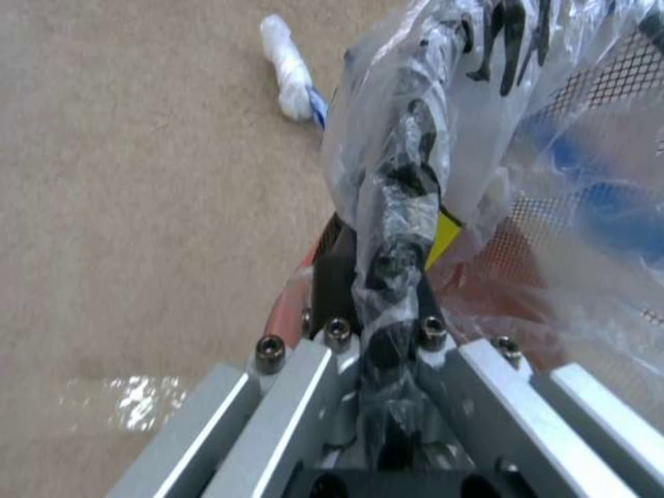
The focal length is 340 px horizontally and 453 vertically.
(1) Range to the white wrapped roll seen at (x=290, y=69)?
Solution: 51.7 centimeters
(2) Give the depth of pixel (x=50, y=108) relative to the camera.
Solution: 44.2 centimeters
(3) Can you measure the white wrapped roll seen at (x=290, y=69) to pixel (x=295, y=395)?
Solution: 50.1 centimeters
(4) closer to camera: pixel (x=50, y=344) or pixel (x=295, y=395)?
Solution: pixel (x=295, y=395)
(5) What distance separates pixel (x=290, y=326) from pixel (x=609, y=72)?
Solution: 15.0 centimeters
